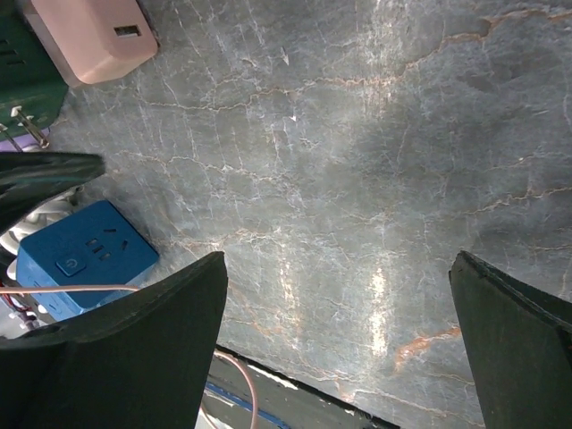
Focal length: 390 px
What lateral direction in this image must the green cube socket near [14, 78] travel to become aligned with the gripper?
=> Right.
Which side of the image should the purple power strip near [25, 140] move toward to become horizontally centred?
=> Right.
